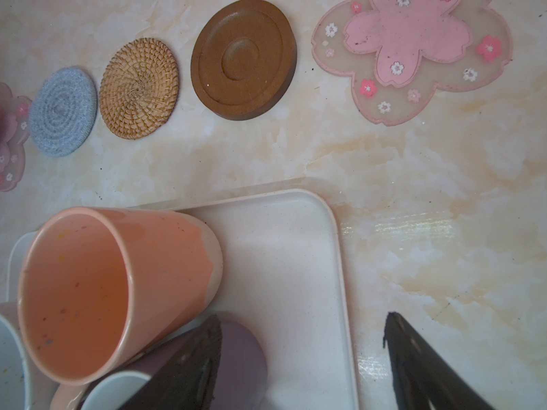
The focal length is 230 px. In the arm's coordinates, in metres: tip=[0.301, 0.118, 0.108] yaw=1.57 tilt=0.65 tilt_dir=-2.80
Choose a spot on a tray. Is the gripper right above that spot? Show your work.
Tray: at (280, 292)
Going straight down, the gripper lands at: (330, 284)
Gap right in the picture ≈ -0.042 m
Gap up in the picture ≈ -0.008 m
Picture right, in the arm's axes = (cos(yaw), sin(yaw)) = (cos(1.57), sin(1.57)) = (0.001, 1.000)
Picture up, in the arm's axes = (-sin(yaw), cos(yaw)) = (-1.000, 0.001)
Move = gap right × picture right + gap up × picture up = -0.042 × (0.001, 1.000) + (-0.008) × (-1.000, 0.001) = (0.008, -0.042) m
New position = tip + move = (0.301, 0.118) + (0.008, -0.042) = (0.309, 0.076) m
Length of the move = √(0.008² + (-0.042)²) = 0.043 m
Lined up (within 0.02 m)? 0.043 ≥ 0.02, so no
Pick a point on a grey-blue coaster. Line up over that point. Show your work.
Grey-blue coaster: at (64, 107)
Going straight down, the gripper lands at: (330, 284)
Gap right in the picture ≈ -0.320 m
Gap up in the picture ≈ 0.177 m
Picture right, in the arm's axes = (cos(yaw), sin(yaw)) = (cos(1.57), sin(1.57)) = (0.001, 1.000)
Picture up, in the arm's axes = (-sin(yaw), cos(yaw)) = (-1.000, 0.001)
Move = gap right × picture right + gap up × picture up = -0.320 × (0.001, 1.000) + 0.177 × (-1.000, 0.001) = (-0.177, -0.320) m
New position = tip + move = (0.301, 0.118) + (-0.177, -0.320) = (0.124, -0.202) m
Length of the move = √((-0.177)² + (-0.320)²) = 0.366 m
Lined up before moving (within 0.02 m)? 0.366 ≥ 0.02, so no
